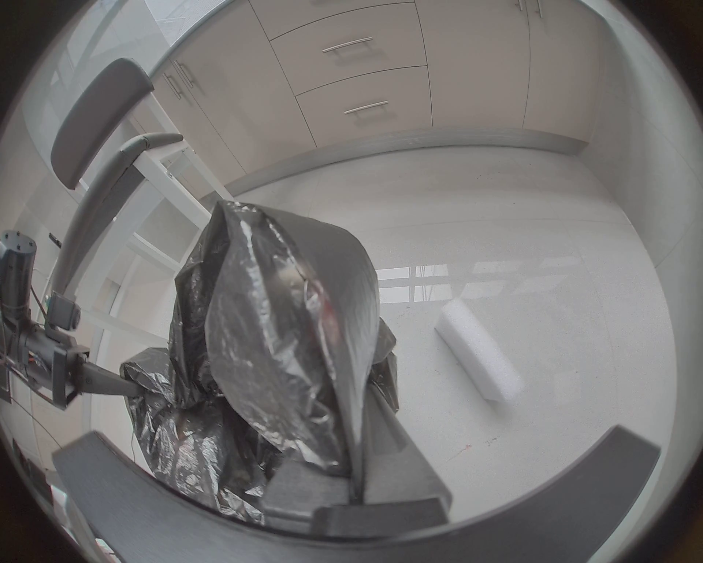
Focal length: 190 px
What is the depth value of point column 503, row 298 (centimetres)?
32.6

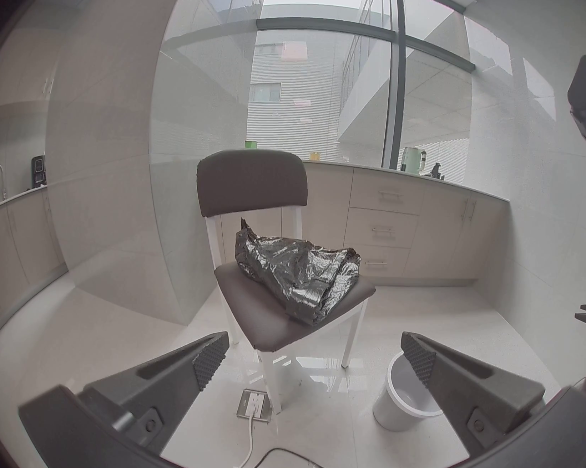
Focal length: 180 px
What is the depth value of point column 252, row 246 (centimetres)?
47.7

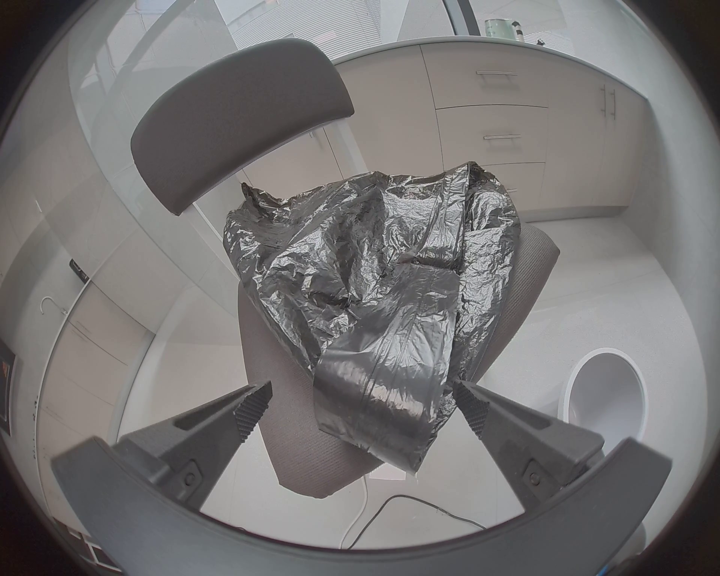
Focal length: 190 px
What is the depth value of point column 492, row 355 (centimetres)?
13.0

